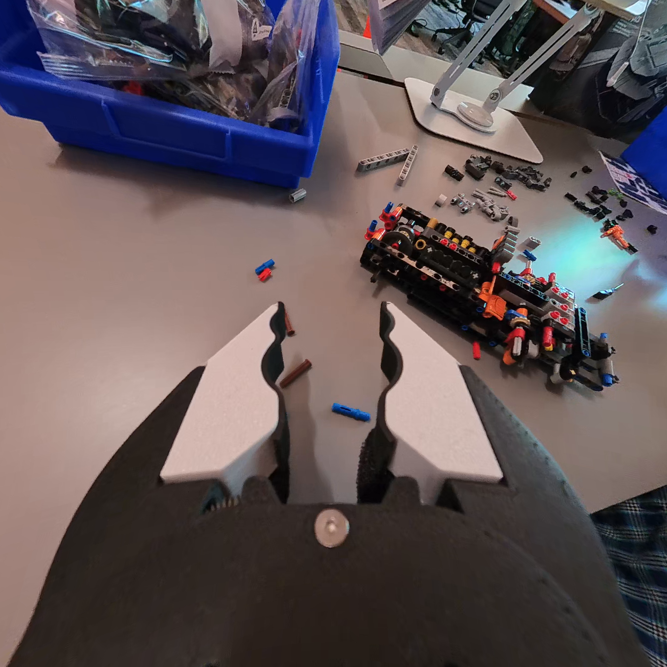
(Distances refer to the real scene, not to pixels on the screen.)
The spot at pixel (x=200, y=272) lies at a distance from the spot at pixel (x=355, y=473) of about 17 cm.
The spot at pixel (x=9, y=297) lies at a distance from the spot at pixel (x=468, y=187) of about 43 cm.
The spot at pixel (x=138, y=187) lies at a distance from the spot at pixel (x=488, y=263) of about 28 cm.
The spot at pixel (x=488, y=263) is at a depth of 22 cm.
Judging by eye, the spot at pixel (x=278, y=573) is 4 cm from the camera.
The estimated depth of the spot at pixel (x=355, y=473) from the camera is 16 cm.
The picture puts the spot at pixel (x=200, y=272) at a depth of 20 cm.
